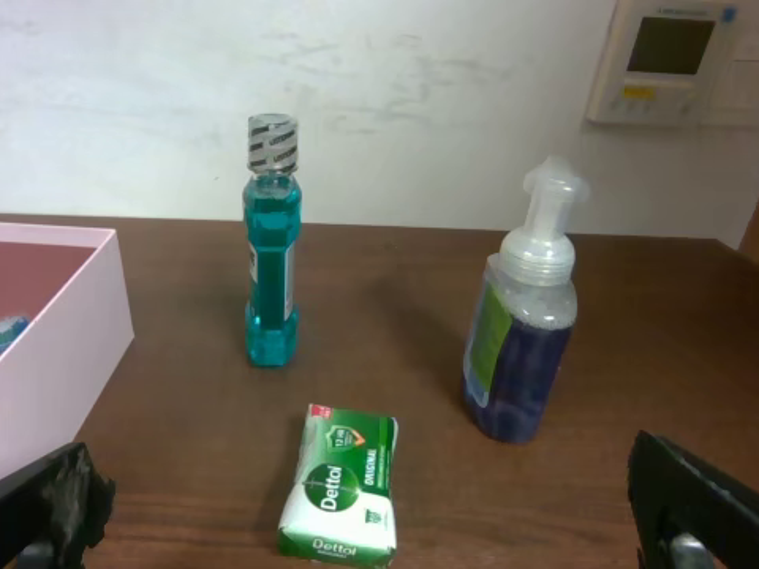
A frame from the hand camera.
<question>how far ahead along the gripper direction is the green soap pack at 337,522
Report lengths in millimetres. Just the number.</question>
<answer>102</answer>
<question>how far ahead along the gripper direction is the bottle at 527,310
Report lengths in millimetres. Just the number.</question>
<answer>190</answer>
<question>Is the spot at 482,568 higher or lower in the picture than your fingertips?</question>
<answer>lower</answer>
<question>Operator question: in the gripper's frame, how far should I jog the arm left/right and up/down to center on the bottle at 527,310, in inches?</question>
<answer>4.1 to the right, 2.6 down</answer>
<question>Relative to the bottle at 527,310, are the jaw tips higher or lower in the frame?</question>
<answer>lower</answer>
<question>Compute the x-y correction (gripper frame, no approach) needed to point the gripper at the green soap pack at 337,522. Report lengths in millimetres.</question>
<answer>3 to the left, 133 down</answer>
